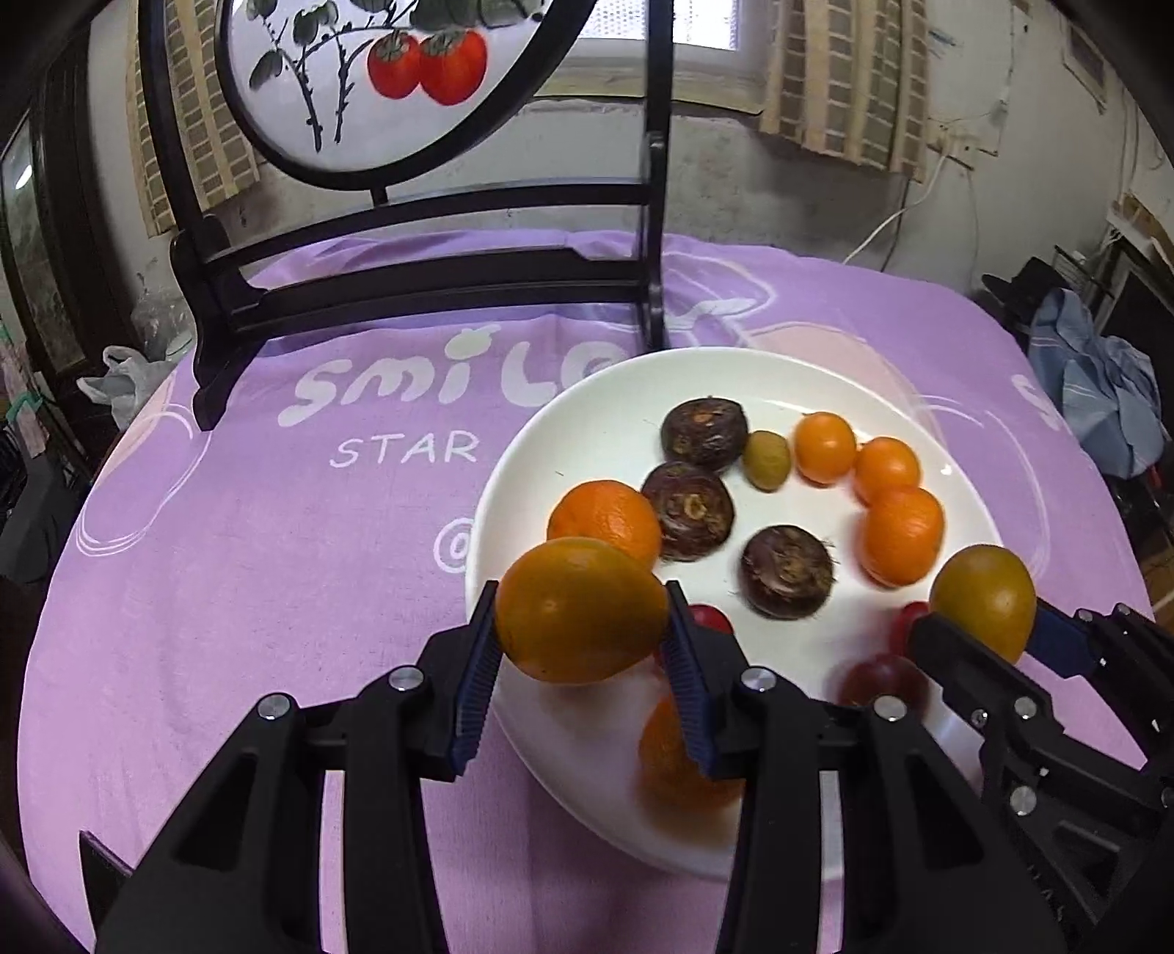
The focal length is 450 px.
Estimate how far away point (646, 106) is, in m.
0.182
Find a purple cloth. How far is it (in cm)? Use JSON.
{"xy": [291, 548], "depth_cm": 19.5}
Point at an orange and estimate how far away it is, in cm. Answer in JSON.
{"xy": [580, 610], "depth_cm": 9.3}
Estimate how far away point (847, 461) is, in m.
0.198
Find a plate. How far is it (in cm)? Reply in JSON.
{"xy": [577, 737], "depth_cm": 13.6}
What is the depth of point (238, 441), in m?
0.247
